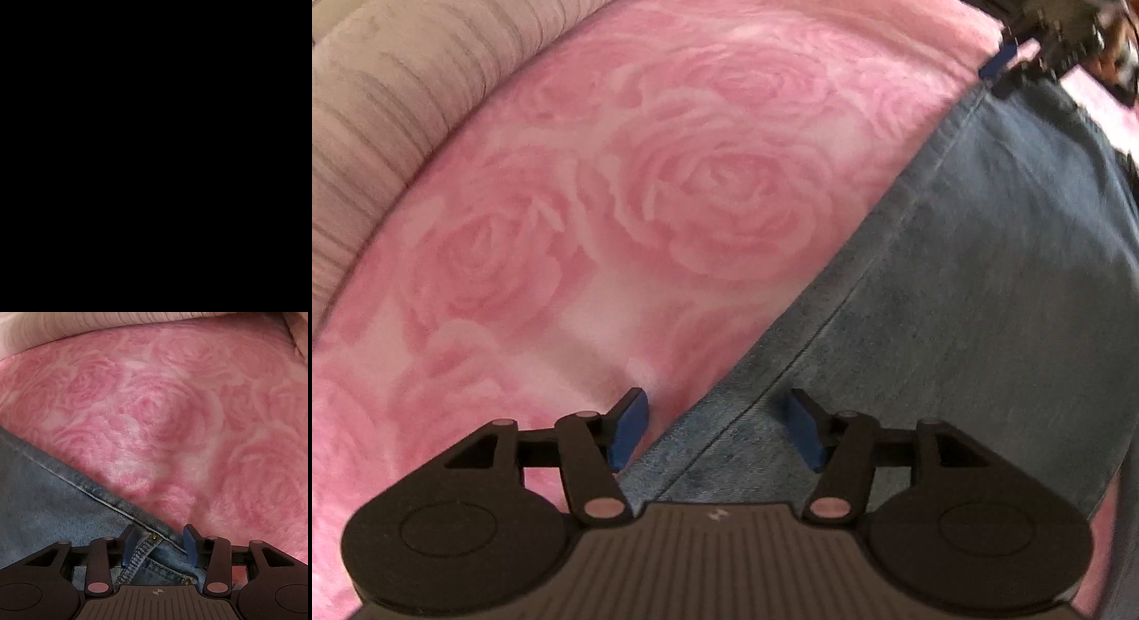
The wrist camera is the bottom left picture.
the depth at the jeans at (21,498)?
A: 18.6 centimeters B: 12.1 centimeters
A
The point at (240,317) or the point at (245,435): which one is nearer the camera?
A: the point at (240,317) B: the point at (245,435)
B
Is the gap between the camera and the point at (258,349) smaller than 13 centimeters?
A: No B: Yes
A
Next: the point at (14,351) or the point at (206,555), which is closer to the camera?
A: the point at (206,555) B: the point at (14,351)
A
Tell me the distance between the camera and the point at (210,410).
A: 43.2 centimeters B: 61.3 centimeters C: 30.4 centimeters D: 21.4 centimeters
D
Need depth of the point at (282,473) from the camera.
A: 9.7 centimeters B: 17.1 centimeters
B
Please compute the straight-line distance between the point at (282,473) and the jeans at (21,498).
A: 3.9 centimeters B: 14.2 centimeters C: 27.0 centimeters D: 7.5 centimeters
C
